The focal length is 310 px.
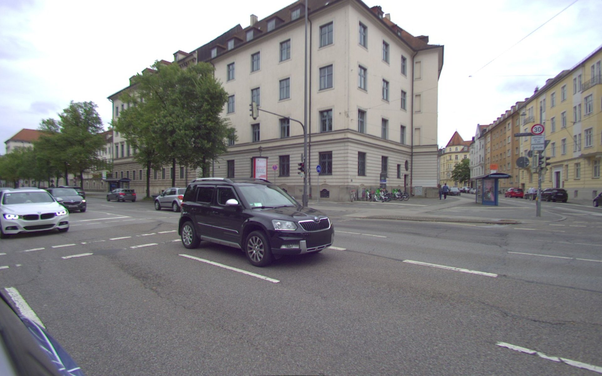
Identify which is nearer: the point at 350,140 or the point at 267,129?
the point at 350,140

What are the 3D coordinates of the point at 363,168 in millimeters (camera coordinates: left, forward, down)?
(-6707, 31275, -1836)

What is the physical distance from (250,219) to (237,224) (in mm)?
552

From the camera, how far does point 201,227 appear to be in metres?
7.02

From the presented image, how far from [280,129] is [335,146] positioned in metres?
7.95

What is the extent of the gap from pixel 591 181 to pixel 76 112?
73898 mm

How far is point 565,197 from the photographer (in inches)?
1404

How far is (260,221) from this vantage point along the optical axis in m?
6.20

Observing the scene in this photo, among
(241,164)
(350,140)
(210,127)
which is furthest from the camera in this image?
(241,164)

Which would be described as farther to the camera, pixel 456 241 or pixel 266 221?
pixel 456 241

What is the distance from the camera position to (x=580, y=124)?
41.2 meters

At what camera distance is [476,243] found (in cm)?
838

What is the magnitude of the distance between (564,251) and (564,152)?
1997 inches

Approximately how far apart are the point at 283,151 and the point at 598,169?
125 ft

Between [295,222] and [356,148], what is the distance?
80.8 ft

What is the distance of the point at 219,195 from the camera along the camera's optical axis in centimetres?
688

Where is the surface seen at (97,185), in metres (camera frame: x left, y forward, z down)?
(48.09, 75.52, -0.47)

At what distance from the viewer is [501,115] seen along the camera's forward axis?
7622 cm

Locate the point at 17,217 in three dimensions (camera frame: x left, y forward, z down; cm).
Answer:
(902, 1011, 97)

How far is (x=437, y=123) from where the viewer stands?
38674mm

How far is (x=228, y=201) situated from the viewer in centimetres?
668

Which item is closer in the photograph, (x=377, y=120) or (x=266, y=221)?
(x=266, y=221)

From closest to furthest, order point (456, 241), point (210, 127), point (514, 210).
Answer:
point (456, 241) → point (514, 210) → point (210, 127)
